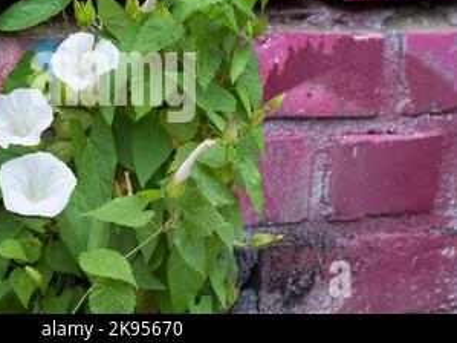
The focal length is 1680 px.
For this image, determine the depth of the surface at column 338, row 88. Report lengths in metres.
1.66
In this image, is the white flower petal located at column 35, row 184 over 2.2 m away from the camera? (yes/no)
No.
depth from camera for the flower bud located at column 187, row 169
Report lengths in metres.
1.47
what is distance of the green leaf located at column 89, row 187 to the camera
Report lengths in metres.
1.52
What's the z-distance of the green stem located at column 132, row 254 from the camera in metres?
1.53
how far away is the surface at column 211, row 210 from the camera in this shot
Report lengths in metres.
1.49
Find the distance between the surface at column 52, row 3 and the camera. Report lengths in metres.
1.55
